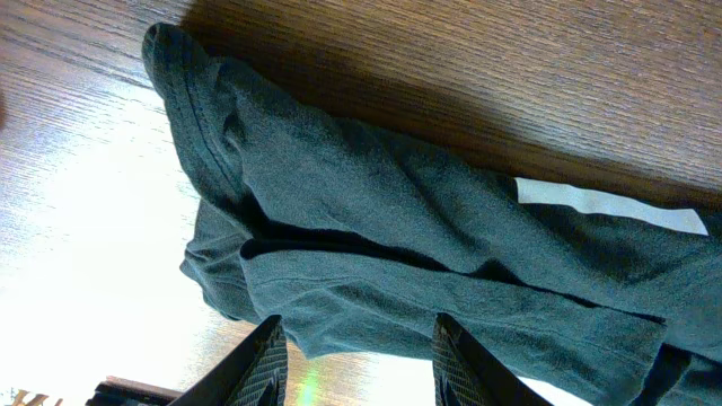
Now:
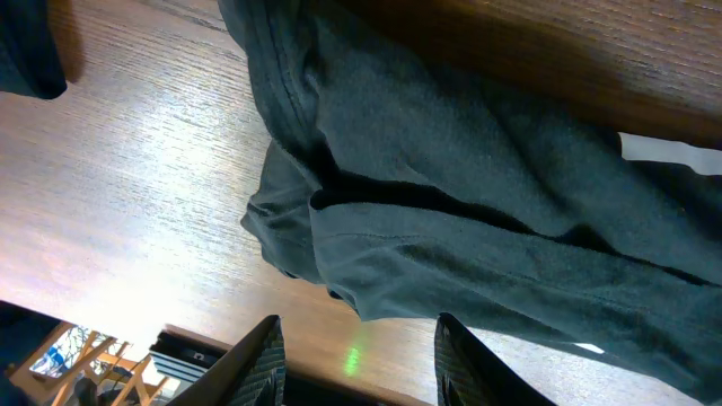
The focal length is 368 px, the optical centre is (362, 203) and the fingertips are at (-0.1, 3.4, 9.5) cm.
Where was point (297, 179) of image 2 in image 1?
[230, 228]
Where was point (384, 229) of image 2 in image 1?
[314, 273]
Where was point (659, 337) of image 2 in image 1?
[567, 356]
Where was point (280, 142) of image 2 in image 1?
[207, 198]
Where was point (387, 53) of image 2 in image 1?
[300, 119]
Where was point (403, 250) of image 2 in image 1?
[336, 291]
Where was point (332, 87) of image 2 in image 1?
[252, 149]
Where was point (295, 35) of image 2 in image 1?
[213, 103]
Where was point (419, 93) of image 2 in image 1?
[331, 153]
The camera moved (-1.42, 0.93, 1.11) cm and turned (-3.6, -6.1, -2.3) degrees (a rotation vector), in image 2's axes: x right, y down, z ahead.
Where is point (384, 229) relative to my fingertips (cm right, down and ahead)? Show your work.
In image 1: (314, 273)
Lens distortion: small
Corrected for the turn = (314, 273) rotated by (3.6, 6.1, 2.3) degrees = (351, 248)
Parallax in x = 351 - 384 = -33 px
Pixels from centre = 351 - 362 = -11 px
Depth = (focal length * move right - pixels from centre * move ahead) / parallax = (368 * (-1.42) - (-11) * 1.11) / (-33) = (-522.56 - (-12.21)) / (-33) = -510.35 / (-33) = 15.5 cm
Right of the camera = (x - centre x) * depth / focal length = (384 - 362) * 15.5 / 368 = 0.9 cm
Down from the camera = (y - centre y) * depth / focal length = (229 - 203) * 15.5 / 368 = 1.1 cm
Offset = (right, down, depth) - fingertips = (0.9, 1.1, 15.5) - (-0.1, 3.4, 9.5) = (1.0, -2.3, 6.0) cm
Is that point where the fingertips would close? no
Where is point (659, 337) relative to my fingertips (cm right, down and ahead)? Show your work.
In image 1: (567, 356)
Lens distortion: small
Corrected for the turn = (567, 356) rotated by (3.6, 6.1, 2.3) degrees = (609, 348)
Parallax in x = 609 - 659 = -50 px
Pixels from centre = 609 - 362 = 247 px
Depth = (focal length * move right - pixels from centre * move ahead) / parallax = (368 * (-1.42) - 247 * 1.11) / (-50) = (-522.56 - 274.17) / (-50) = -796.73 / (-50) = 15.9 cm
Right of the camera ≈ 13.0 cm
Down from the camera ≈ 5.9 cm
Offset = (right, down, depth) - fingertips = (13.0, 5.9, 15.9) - (-0.1, 3.4, 9.5) = (13.1, 2.5, 6.4) cm
Is that point where the fingertips would close? no
